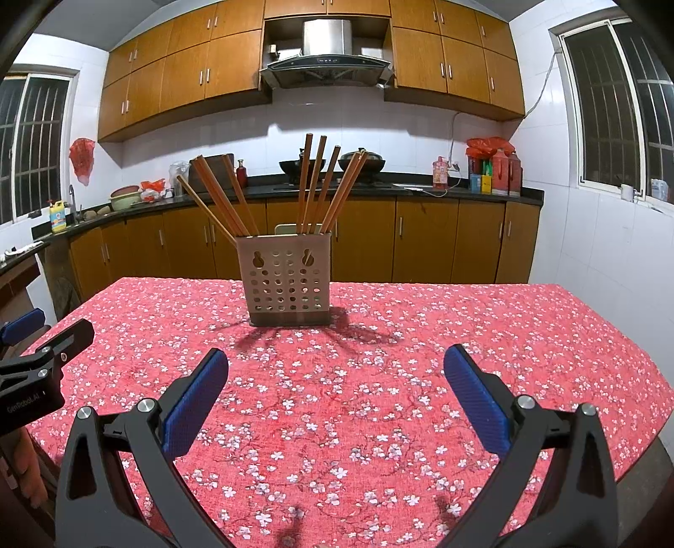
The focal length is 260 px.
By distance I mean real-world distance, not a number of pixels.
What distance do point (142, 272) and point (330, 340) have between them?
1912 mm

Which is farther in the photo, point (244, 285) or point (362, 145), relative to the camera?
point (362, 145)

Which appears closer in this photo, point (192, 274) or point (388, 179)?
point (192, 274)

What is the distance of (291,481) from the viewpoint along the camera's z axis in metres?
0.165

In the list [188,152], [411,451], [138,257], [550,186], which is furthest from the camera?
[188,152]

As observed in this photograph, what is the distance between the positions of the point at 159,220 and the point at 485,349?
73.95 inches

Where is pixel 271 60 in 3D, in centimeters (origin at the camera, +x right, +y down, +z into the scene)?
(-51.6, -167.4, 148.9)

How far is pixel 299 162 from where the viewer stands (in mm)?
1523

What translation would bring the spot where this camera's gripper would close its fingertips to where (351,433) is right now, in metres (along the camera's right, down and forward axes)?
(0.014, 0.117, 0.086)

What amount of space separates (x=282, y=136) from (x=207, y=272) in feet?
3.861

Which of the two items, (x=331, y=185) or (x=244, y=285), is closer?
(x=244, y=285)

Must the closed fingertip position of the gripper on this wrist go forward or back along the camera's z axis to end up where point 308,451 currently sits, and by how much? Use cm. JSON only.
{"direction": "forward", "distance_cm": 6.6}

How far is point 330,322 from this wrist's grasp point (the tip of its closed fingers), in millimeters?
280

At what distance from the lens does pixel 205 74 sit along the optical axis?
127.3 cm

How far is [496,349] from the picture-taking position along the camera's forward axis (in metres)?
0.318

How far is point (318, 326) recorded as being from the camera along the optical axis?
15.64 inches

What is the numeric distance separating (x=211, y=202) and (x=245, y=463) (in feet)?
5.178

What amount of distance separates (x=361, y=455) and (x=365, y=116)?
6.976ft

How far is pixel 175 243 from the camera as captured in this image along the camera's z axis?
4.971 ft

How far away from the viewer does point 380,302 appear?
1.553ft

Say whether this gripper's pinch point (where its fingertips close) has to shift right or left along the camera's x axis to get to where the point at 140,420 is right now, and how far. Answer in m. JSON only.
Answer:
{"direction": "left", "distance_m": 0.061}

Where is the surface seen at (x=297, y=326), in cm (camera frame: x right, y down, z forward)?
(-6.2, 8.2, 39.8)

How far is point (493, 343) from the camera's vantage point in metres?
0.334

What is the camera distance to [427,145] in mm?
1860

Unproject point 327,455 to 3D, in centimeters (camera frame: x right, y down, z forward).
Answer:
(-0.8, 16.3, 19.3)

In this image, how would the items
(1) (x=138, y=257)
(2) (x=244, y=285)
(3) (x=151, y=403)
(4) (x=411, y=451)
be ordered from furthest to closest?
1. (1) (x=138, y=257)
2. (2) (x=244, y=285)
3. (4) (x=411, y=451)
4. (3) (x=151, y=403)

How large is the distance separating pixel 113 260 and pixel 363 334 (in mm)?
1862
